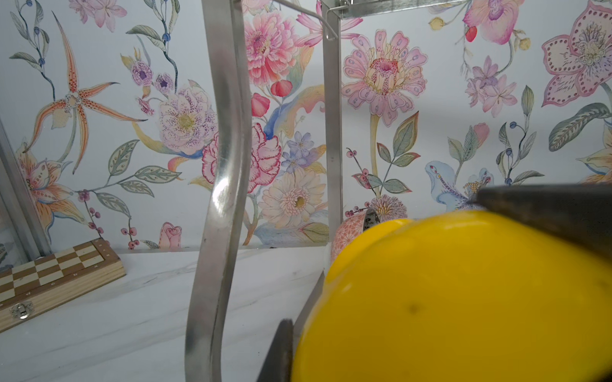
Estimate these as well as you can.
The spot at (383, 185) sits 525 mm from the camera.
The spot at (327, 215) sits 539 mm from the camera.
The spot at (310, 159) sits 510 mm from the camera.
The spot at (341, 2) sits 281 mm from the camera.
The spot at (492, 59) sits 450 mm from the camera.
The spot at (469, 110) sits 479 mm from the camera.
